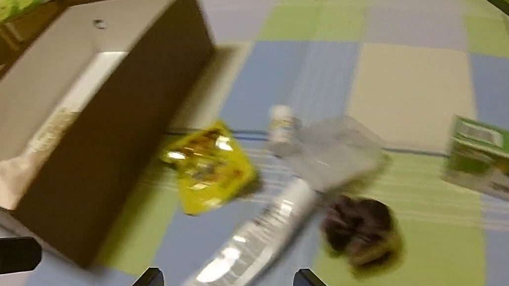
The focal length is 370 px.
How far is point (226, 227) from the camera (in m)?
0.337
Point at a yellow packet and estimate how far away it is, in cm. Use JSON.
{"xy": [208, 159], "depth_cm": 37.1}
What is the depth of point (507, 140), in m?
0.243
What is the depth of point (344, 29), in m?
0.451
